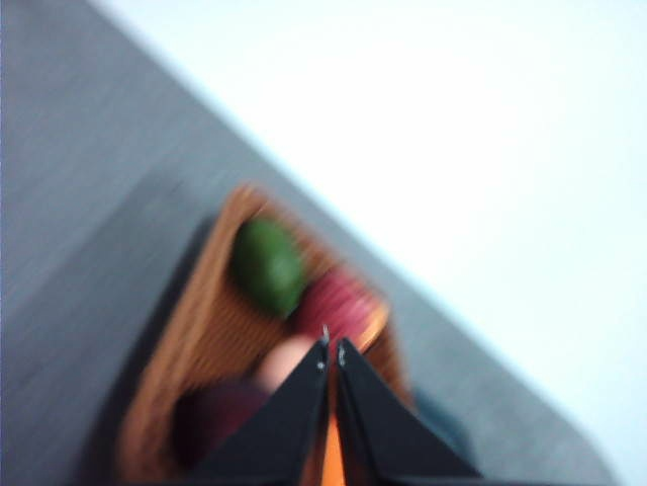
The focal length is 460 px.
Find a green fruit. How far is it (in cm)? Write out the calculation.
Location: (266, 260)
Edges: (245, 290), (293, 242)
Span in the image = √((293 − 245)² + (290 − 242)²) = 68 px
Actual span ≈ 5.4 cm
Distance from the camera = focal length × actual span / span in the image = 460 × 5.4 / 68 = 36.5 cm
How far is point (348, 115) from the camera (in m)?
0.691
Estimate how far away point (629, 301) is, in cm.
86.5
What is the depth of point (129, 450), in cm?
17.1
